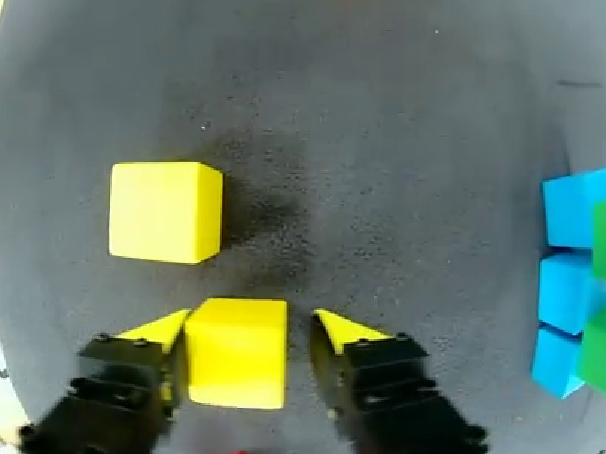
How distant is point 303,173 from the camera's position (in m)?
0.113

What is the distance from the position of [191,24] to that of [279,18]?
3.9cm

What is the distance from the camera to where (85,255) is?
0.375 feet

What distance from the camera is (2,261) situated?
0.114 metres

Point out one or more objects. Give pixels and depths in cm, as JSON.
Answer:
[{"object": "yellow cube", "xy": [237, 353], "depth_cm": 8.2}]

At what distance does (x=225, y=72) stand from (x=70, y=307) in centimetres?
12.8

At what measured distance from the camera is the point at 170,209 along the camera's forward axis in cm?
8.3

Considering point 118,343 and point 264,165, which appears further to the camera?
point 264,165

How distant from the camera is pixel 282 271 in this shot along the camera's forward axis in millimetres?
114

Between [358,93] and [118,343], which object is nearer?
[118,343]

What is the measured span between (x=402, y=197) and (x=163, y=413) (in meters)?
0.105

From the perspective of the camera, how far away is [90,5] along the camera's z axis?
0.108 m

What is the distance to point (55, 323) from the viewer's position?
0.380 feet

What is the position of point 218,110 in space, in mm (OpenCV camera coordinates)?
(-32, -44, 112)

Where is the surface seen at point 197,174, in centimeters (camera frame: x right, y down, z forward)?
(-2.9, -1.4, 8.4)

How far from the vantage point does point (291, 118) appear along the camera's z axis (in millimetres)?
112

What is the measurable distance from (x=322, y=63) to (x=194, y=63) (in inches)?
2.06
